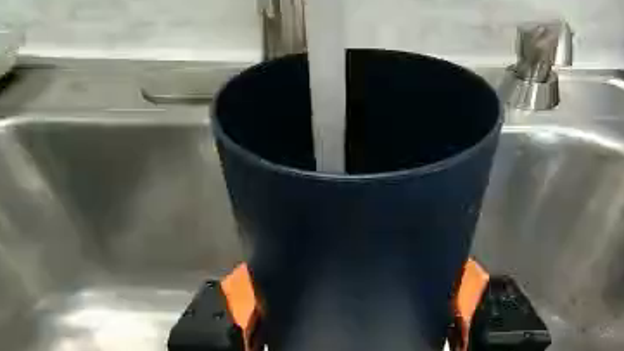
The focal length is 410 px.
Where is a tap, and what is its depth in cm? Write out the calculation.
Pixel: (531, 83)
Opposite edges: (525, 109), (551, 22)
Span in the image = sqrt((551 - 525)^2 + (109 - 22)^2) = 91 px
True span ≈ 6.7 cm
Distance = focal length * true span / span in the image = 410 * 6.7 / 91 = 30.2 cm
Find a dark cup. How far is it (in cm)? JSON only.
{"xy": [358, 253], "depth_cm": 8.6}
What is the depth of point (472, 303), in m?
0.13
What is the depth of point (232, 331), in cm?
12.1
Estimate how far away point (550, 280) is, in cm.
36.2
